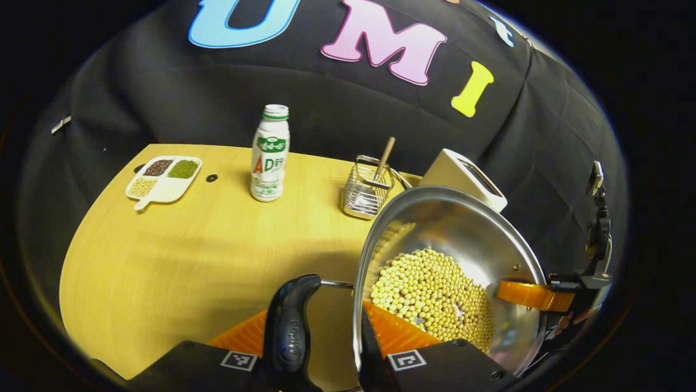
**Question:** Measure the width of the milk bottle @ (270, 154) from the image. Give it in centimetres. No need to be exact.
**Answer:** about 6 centimeters

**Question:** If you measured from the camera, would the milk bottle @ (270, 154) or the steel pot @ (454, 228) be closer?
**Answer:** the steel pot

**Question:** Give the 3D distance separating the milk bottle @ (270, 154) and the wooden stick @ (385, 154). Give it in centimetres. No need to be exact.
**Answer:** about 25 centimeters

